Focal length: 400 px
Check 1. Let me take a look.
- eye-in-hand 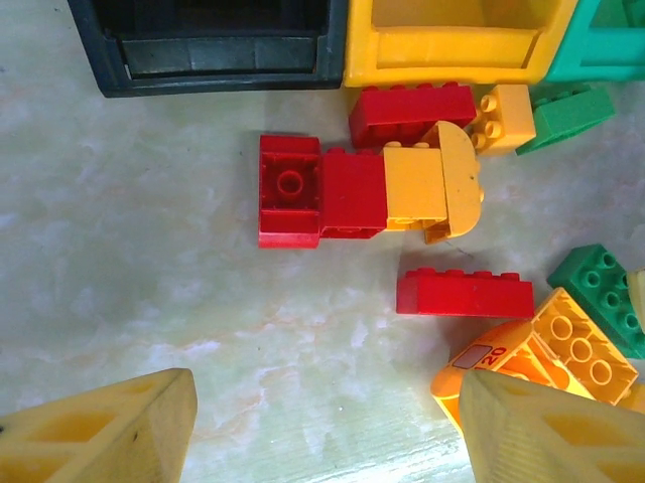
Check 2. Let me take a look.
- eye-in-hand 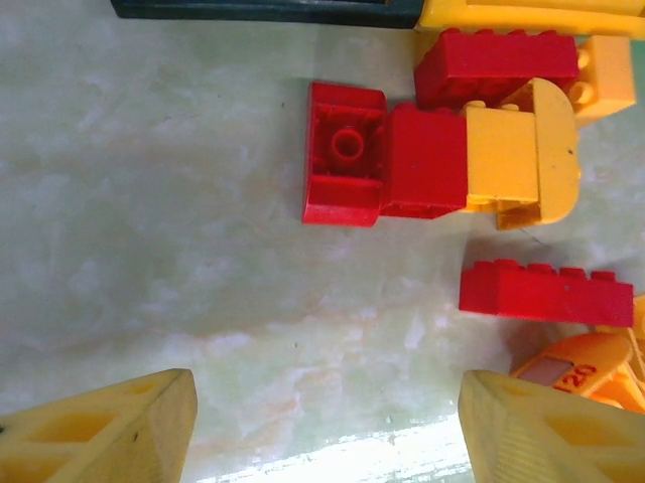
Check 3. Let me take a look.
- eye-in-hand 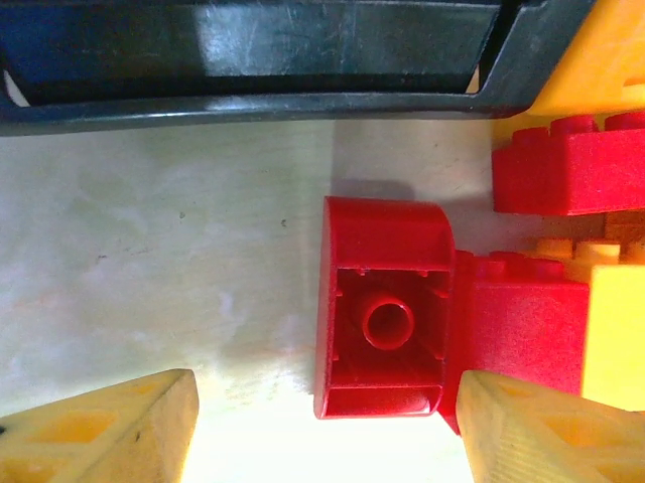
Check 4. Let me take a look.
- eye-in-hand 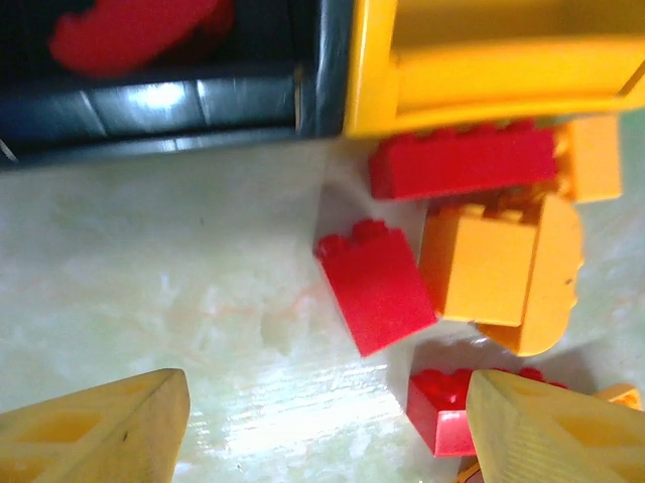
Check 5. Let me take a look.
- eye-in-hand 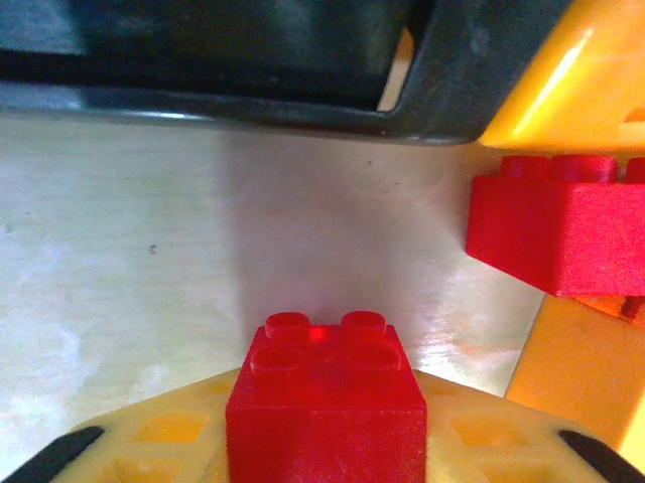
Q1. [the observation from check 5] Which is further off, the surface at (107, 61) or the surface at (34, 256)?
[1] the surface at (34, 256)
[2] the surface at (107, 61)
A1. 1

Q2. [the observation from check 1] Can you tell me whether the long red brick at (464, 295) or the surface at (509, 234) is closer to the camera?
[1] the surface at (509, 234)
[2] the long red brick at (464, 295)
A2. 2

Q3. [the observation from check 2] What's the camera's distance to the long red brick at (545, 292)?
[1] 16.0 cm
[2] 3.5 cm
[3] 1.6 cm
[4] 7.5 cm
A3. 1

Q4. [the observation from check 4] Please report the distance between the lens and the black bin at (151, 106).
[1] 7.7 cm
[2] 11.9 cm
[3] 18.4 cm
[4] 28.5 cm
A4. 2

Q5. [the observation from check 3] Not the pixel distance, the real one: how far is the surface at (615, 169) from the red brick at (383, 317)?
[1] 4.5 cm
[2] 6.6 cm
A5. 2

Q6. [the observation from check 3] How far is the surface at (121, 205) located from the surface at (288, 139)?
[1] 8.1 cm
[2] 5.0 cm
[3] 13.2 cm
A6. 2

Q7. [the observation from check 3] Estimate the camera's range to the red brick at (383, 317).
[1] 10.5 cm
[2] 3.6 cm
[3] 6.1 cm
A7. 1

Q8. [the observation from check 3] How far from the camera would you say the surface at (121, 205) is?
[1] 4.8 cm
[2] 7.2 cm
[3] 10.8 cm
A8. 3

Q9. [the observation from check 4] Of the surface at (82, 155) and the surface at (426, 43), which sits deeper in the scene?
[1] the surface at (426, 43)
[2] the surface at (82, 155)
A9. 1

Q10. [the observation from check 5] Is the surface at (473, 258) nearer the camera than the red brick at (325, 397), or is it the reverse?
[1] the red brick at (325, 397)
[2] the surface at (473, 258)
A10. 1

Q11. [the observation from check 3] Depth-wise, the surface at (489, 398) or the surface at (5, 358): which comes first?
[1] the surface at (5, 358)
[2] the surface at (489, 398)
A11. 2

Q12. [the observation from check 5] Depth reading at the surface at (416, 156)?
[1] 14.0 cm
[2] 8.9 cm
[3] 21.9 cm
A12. 2

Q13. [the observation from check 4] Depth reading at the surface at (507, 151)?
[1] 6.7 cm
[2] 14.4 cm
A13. 2

